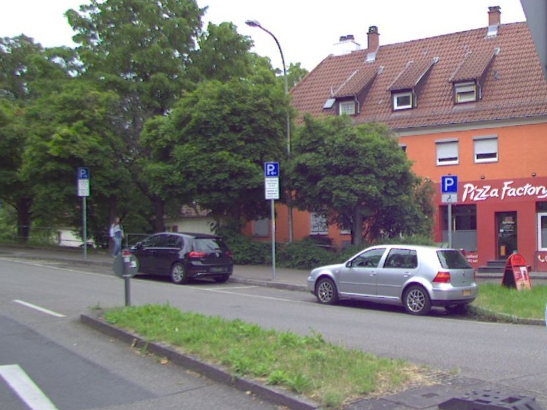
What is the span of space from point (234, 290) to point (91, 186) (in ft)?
39.0

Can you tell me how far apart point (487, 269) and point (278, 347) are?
66.7ft

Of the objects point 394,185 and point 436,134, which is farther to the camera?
point 436,134

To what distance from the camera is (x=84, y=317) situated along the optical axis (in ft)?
35.1

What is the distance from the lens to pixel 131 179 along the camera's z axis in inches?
1172

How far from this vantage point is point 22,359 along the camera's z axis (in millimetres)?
8102

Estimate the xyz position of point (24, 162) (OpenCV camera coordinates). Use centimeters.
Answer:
(-1018, -166, 2958)

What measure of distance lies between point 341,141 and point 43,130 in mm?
12135

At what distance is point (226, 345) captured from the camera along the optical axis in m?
7.83

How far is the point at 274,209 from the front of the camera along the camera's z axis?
2761cm

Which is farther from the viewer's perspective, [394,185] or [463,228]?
[463,228]

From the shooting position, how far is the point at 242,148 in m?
23.8

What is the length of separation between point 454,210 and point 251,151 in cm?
1131

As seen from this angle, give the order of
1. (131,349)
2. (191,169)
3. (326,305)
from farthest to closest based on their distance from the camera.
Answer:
(191,169) → (326,305) → (131,349)

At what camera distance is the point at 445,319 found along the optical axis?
11.8 meters

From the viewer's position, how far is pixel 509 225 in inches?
1209

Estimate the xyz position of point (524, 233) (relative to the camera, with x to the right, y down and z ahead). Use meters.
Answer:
(10.28, 1.09, 25.69)

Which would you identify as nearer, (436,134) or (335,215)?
(335,215)

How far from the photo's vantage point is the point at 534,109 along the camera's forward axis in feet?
83.8

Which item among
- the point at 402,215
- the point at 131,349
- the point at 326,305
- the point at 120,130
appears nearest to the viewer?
the point at 131,349

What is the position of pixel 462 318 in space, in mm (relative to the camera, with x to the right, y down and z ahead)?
(3649, 2112, 12182)

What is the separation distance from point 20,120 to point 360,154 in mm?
14383

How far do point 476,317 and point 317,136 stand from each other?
11.0 m
